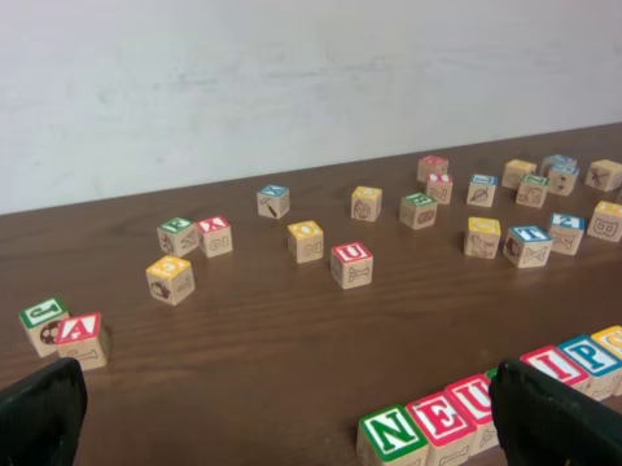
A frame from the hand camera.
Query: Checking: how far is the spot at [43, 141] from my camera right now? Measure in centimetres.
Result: That's 51.5 centimetres.
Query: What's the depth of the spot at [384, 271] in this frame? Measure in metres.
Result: Its depth is about 0.423 metres.
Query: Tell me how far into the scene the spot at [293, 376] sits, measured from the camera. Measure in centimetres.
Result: 31.0 centimetres from the camera.
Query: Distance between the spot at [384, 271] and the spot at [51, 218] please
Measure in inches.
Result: My estimate is 16.8 inches.
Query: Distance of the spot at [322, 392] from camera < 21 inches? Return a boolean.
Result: true
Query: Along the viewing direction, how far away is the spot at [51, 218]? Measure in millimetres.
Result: Around 526 millimetres.
